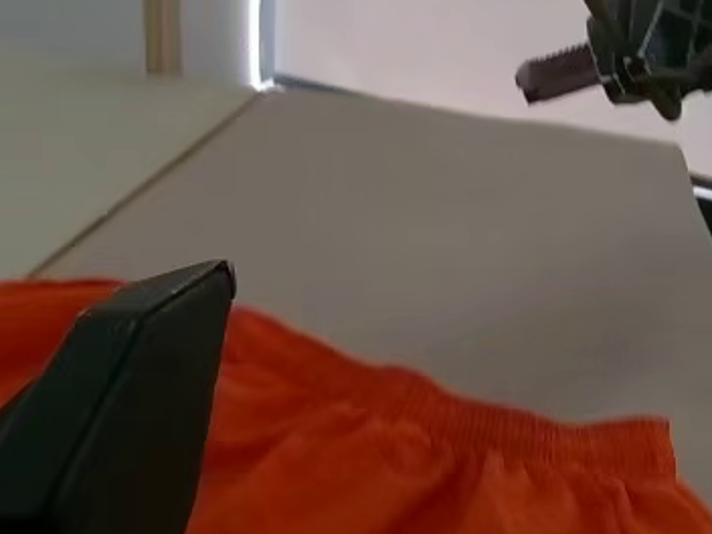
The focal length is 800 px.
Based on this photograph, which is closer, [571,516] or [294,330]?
[571,516]

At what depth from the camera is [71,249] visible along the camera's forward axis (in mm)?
470

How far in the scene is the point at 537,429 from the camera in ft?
1.05

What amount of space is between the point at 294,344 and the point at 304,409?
3.7 centimetres

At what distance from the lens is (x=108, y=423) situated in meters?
0.07

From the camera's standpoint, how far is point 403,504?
288mm

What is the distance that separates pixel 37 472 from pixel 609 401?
334 mm

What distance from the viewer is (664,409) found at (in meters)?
0.36

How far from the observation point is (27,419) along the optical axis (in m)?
0.07

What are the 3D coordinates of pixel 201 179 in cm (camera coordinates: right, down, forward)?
(-10.6, -6.1, 56.6)

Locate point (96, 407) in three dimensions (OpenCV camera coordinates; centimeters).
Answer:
(-2.1, 1.2, 6.8)

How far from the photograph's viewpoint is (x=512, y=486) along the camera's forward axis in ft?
0.96

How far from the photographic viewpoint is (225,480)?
11.75 inches

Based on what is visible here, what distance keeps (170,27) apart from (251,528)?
657mm

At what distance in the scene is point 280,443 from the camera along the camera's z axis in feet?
1.03

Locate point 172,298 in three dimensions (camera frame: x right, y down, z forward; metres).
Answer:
(-0.019, 0.003, 0.087)

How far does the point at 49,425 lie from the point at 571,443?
0.27 m

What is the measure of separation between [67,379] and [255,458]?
247 millimetres
